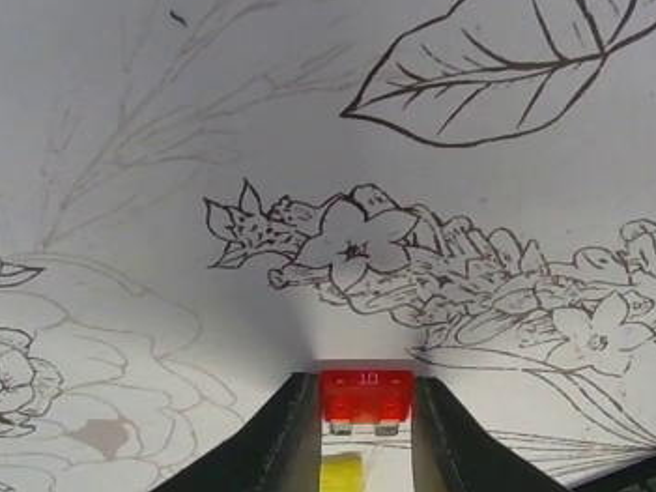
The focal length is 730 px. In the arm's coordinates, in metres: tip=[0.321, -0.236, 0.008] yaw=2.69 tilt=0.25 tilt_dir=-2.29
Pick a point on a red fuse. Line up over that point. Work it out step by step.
Red fuse: at (374, 397)
Spot straight below the gripper: (342, 389)
Gap right in the picture ≈ 0.007 m
Gap up in the picture ≈ -0.002 m
Picture right, in the arm's axes = (cos(yaw), sin(yaw)) = (cos(2.69), sin(2.69)) = (-0.900, 0.436)
Picture up, in the arm's axes = (-sin(yaw), cos(yaw)) = (-0.436, -0.900)
Move = gap right × picture right + gap up × picture up = 0.007 × (-0.900, 0.436) + (-0.002) × (-0.436, -0.900) = (-0.005, 0.005) m
Goal = tip + move = (0.321, -0.236) + (-0.005, 0.005) = (0.316, -0.231) m
Length of the move = √((-0.005)² + 0.005²) = 0.007 m
Lined up before the move (within 0.02 m)? 0.007 < 0.02, so yes
